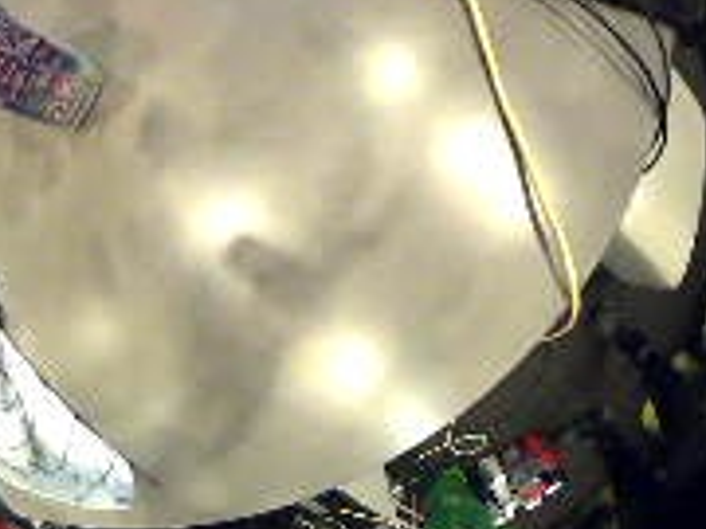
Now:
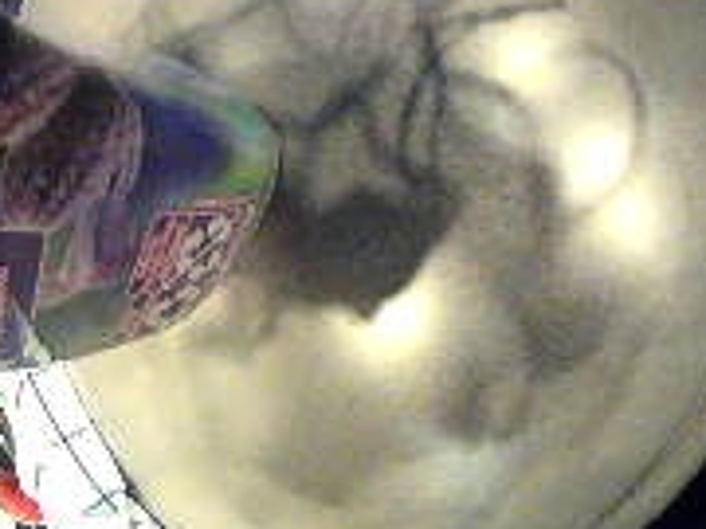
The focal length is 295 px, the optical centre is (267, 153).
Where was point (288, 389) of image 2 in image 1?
[45, 169]
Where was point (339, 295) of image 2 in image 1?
[56, 130]
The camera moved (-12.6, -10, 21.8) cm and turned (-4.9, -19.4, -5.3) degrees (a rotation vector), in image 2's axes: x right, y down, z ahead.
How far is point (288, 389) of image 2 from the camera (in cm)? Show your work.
In image 1: (45, 169)
Lens distortion: too large to triangulate
Depth ≈ 7.9 cm
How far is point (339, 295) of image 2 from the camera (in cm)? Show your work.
In image 1: (56, 130)
Lens distortion: too large to triangulate
Depth ≈ 7.7 cm
